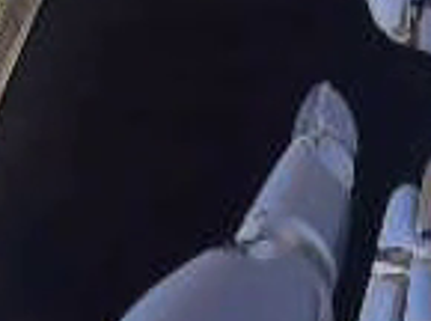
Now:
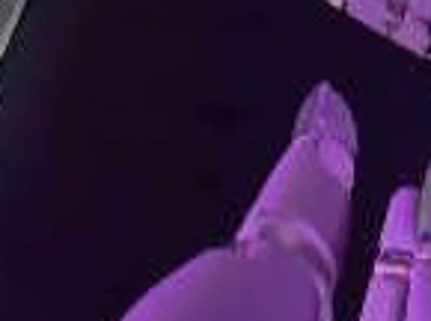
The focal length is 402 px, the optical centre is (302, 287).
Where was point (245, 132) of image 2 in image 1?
[259, 146]
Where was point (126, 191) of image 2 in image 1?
[139, 206]
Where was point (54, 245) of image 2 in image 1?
[67, 259]
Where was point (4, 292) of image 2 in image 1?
[16, 306]
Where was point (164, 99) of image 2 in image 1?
[177, 113]
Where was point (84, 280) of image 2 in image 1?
[97, 295]
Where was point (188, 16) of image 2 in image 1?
[200, 29]
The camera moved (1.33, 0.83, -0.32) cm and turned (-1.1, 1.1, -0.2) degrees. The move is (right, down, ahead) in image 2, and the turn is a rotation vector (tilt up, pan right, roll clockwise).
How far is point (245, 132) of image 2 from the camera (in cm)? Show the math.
Match in image 1: (259, 146)
Lens distortion: too large to triangulate
Depth by eye: about 69.2 cm
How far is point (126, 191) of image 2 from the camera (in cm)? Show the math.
Match in image 1: (139, 206)
Lens distortion: too large to triangulate
Depth by eye: about 73.3 cm
